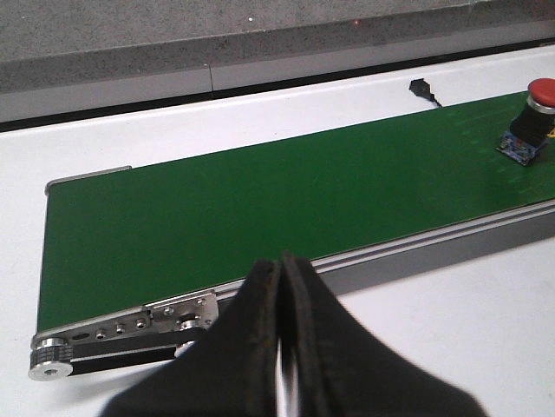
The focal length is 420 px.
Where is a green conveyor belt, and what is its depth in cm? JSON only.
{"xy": [149, 234], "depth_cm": 36.2}
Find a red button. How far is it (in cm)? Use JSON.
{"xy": [542, 87], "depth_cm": 38.2}
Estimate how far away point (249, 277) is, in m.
0.103
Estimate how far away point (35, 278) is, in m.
0.411
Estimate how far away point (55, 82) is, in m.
0.527
